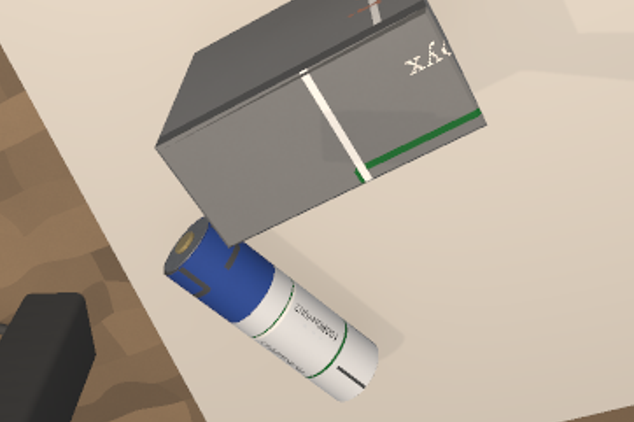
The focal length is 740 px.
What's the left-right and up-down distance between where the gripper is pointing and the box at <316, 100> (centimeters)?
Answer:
Correction is 1.1 centimeters to the left and 0.5 centimeters up.
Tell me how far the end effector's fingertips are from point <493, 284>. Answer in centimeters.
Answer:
My estimate: 14.8 centimeters.
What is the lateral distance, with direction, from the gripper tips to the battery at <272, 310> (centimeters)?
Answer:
I'd say 2.4 centimeters to the left.
